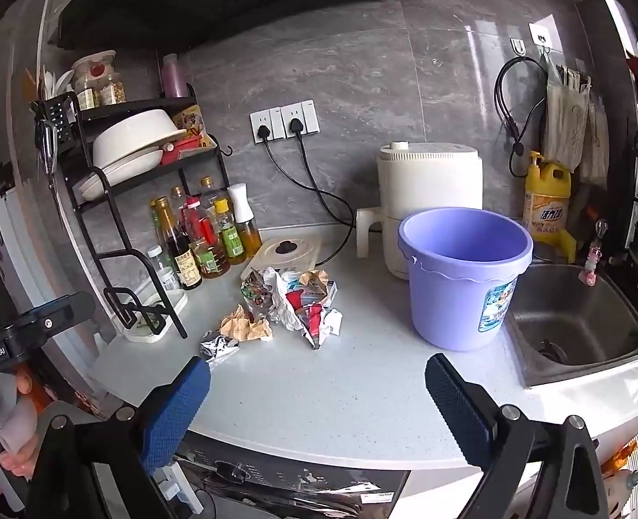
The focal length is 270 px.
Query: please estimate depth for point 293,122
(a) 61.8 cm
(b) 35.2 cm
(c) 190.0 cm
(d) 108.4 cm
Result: a
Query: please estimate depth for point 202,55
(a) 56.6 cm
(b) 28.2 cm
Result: a
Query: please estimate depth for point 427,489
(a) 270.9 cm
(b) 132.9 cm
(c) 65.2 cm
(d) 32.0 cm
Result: d
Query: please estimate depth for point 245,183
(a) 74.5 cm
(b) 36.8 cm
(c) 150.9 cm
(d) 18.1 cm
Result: a
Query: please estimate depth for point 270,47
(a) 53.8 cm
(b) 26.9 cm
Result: a
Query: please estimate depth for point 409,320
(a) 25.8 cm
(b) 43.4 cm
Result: b
